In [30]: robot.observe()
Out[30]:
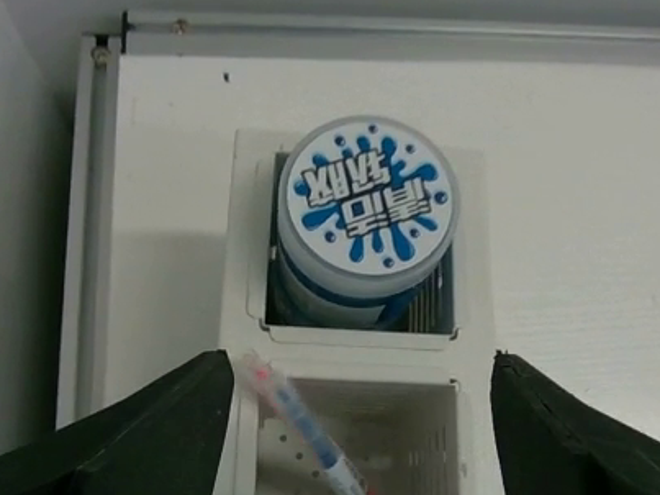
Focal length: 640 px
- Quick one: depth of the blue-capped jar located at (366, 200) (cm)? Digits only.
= 22.4
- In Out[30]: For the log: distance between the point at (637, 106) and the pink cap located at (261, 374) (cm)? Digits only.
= 36.5
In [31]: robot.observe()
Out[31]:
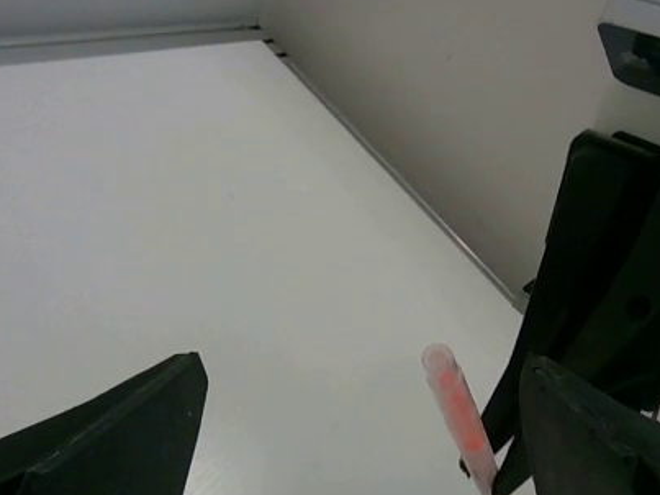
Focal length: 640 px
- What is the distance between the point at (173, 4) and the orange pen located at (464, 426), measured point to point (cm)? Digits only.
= 80.5
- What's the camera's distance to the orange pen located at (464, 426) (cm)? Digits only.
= 18.2
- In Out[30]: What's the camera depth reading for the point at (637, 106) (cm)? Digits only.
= 45.4
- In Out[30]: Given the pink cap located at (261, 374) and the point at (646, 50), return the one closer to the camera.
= pink cap located at (261, 374)
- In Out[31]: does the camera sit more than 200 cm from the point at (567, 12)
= No.
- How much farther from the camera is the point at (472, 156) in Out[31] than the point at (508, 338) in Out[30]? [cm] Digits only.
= 54.3
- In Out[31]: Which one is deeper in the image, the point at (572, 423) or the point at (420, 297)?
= point at (420, 297)
